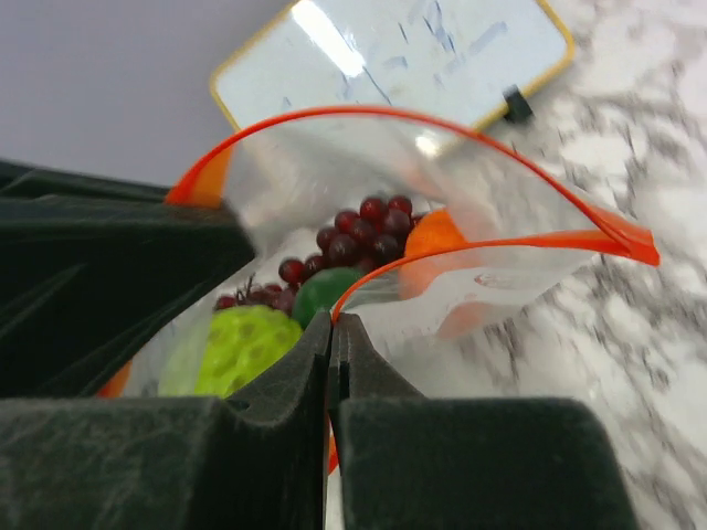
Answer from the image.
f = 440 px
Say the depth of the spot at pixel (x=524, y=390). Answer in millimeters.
Close to 309 mm.

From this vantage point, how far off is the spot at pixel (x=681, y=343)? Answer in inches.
Roughly 11 in.

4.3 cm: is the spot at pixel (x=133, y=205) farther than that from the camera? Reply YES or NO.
YES

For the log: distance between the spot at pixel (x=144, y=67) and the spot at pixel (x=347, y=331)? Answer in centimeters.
About 44 cm, straight-line.

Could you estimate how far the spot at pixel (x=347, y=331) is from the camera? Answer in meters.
0.12 m, roughly.

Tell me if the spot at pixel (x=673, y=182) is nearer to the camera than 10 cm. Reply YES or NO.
NO

